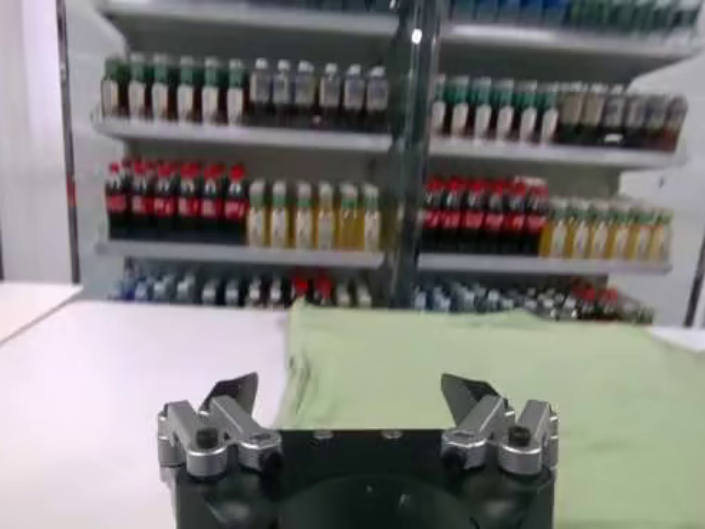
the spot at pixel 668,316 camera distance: 170.5 cm
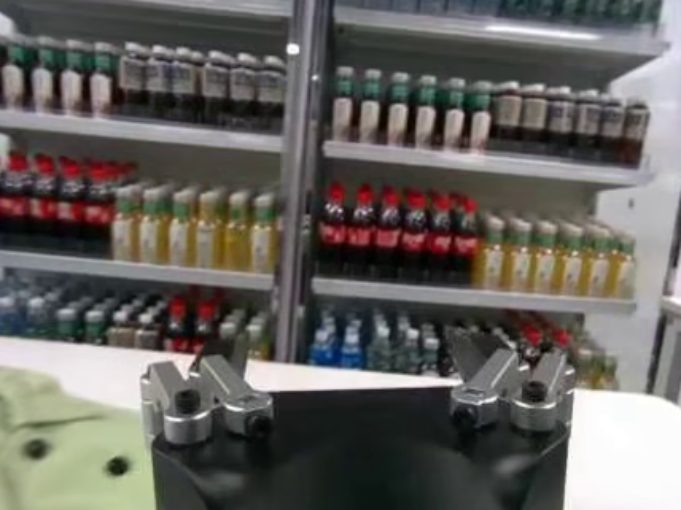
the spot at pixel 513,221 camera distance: 141.2 cm
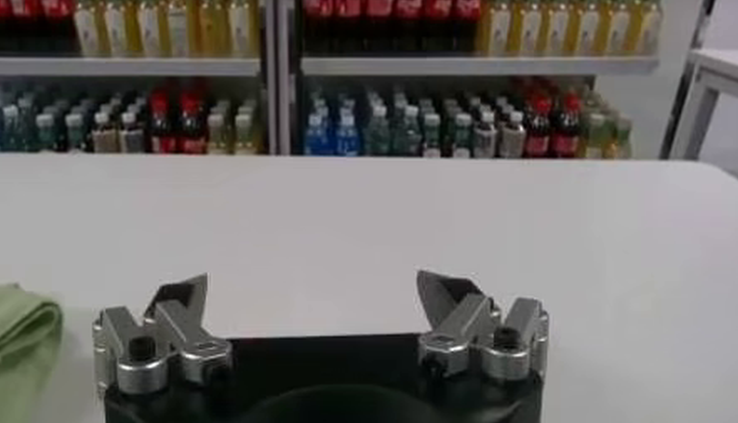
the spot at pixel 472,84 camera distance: 163.7 cm
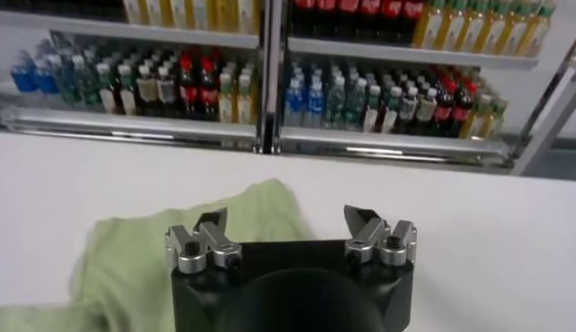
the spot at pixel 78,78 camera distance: 110.2 cm
